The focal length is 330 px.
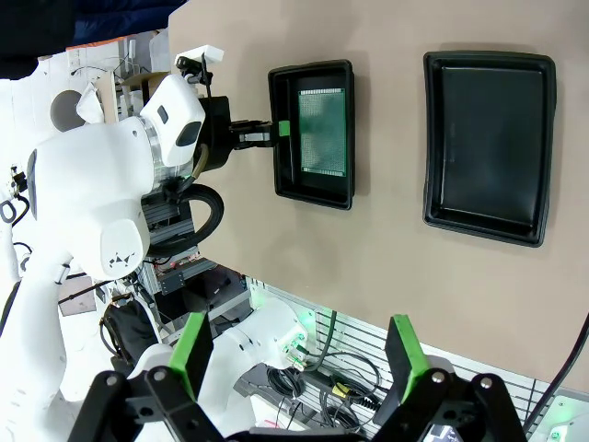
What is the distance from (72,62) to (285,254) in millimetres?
3123

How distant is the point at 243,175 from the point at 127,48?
2.94 metres

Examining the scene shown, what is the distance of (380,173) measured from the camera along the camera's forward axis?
40.6 centimetres

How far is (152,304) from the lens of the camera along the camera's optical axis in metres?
1.72

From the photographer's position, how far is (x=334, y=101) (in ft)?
1.36

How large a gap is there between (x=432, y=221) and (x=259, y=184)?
0.32 metres

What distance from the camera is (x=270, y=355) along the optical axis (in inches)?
30.20

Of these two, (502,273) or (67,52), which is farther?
(67,52)

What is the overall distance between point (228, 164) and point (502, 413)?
59.5 centimetres

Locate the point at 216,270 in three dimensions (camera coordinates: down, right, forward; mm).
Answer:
(301, -596, 2484)

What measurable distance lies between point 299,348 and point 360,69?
26.75 inches

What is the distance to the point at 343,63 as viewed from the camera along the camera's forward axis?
354 mm

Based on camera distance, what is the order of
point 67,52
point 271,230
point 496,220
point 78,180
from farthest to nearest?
1. point 67,52
2. point 271,230
3. point 496,220
4. point 78,180

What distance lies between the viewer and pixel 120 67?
2664 mm

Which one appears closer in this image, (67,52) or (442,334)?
(442,334)

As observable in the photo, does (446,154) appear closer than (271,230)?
Yes

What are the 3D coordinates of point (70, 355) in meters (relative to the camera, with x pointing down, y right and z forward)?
(1.088, -1.953, 2.262)

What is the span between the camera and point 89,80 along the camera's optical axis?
2.47 metres

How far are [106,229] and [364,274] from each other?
13.82 inches

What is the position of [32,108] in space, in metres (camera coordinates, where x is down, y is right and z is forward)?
(-1.103, -2.345, 2.132)

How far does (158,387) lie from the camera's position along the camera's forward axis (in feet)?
0.30

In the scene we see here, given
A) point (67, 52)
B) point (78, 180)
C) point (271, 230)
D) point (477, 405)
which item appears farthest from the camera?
point (67, 52)

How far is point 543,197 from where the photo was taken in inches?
10.02
